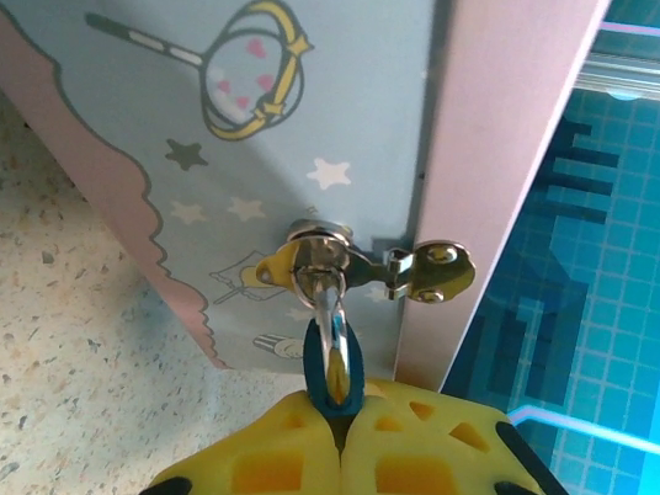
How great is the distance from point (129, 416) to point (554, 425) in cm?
64.7

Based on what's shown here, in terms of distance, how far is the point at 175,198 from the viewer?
86mm

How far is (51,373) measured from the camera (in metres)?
0.125

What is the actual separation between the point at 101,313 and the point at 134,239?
48 mm

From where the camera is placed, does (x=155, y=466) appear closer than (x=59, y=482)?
No

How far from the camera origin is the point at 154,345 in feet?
0.557

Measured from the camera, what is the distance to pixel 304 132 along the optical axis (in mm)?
64

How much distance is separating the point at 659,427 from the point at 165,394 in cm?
69.4

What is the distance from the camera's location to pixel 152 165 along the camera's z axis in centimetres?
7.9

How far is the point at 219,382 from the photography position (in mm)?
235

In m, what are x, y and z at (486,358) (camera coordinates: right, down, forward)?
(0.226, 0.160, 0.684)

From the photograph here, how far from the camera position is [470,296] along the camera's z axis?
9.1 centimetres

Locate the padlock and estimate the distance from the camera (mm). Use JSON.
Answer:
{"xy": [333, 361], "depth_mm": 82}

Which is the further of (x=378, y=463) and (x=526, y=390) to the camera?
(x=526, y=390)

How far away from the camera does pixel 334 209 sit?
0.253 feet

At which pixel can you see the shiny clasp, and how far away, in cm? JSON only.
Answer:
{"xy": [372, 270], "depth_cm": 8.6}

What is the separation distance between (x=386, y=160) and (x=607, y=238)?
72.4 centimetres

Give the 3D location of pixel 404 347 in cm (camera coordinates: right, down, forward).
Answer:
(1.9, 2.5, 12.1)

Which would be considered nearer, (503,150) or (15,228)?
(503,150)
